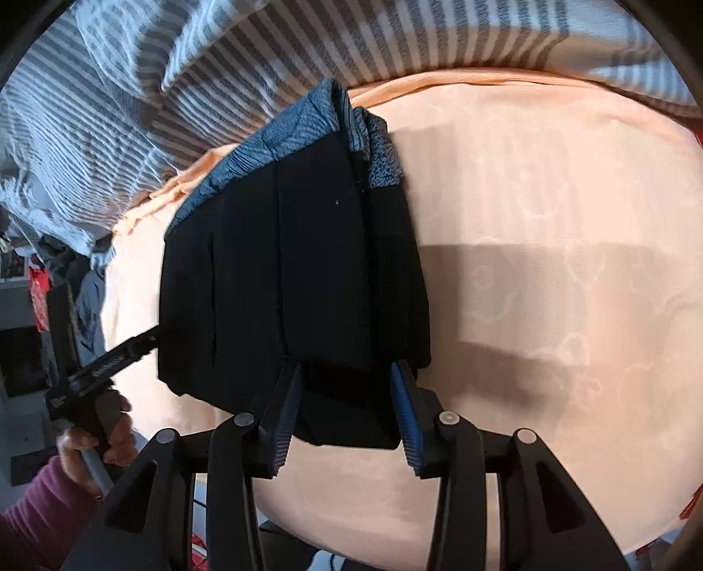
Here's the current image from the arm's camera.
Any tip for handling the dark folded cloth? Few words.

Grip the folded layers together, lift gently

Is the camera more than 30 centimetres away from the point seen at <285, 272>? True or false?

False.

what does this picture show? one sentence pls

A black two-jaw gripper is at a folded dark cloth item lying on a peach fabric surface, with striped fabric behind it and a person's hand holding a black device at the left.

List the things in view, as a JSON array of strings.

["folded black cloth item with blue-grey trim", "peach fabric surface", "striped grey fabric", "black gripper jaws", "hand holding a black device", "purple sleeve"]

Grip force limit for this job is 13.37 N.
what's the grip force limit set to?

13.37 N

